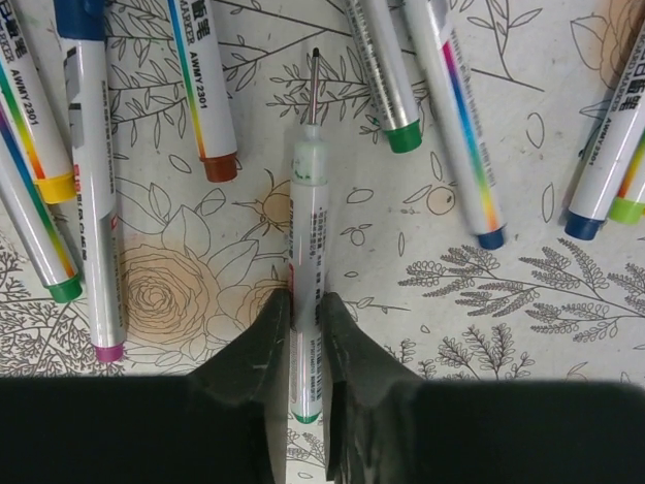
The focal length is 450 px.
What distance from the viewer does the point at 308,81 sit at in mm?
123

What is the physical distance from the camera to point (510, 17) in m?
0.12

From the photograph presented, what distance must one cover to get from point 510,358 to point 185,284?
4.81 inches

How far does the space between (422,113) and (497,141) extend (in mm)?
25

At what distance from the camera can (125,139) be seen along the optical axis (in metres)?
0.13

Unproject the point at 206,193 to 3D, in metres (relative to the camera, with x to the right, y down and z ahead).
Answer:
(-0.035, -0.015, 0.134)

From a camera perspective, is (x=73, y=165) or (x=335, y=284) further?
(x=335, y=284)

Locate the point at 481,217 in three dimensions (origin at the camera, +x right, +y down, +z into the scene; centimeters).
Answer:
(4.8, -0.8, 13.8)

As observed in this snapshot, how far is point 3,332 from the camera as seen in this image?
0.15m

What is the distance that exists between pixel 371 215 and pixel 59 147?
91mm

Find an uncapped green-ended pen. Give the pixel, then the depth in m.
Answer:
[308, 223], 0.130 m

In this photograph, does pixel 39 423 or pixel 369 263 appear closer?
pixel 39 423

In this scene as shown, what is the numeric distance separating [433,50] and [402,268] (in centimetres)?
6.8

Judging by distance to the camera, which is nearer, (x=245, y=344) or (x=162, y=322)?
(x=245, y=344)

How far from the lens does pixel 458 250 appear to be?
148 mm

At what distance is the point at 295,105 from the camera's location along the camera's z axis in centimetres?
12.5

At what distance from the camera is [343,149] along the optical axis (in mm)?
131

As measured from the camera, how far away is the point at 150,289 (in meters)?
0.15
